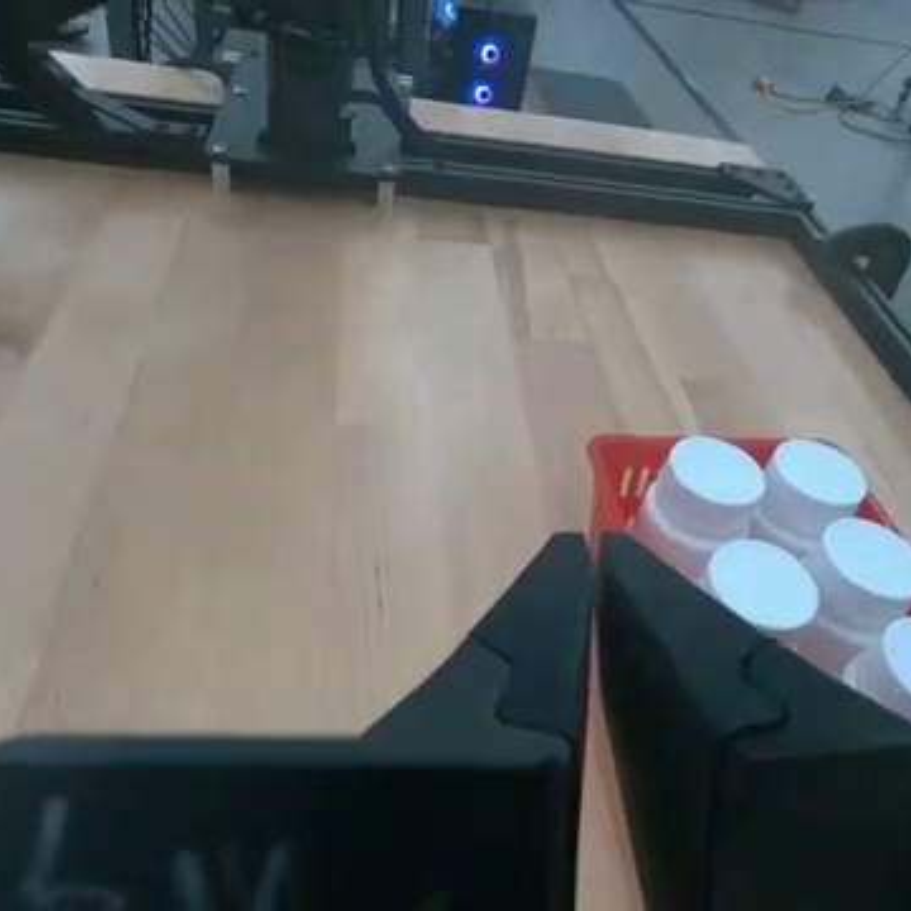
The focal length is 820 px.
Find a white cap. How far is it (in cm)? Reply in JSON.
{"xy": [757, 580], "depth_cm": 25.8}
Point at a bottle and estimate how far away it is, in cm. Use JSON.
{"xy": [813, 494], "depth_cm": 29.4}
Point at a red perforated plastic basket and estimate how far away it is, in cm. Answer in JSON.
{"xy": [628, 456], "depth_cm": 32.6}
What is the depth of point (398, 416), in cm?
39.9
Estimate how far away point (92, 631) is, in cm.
28.3
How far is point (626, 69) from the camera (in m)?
3.703
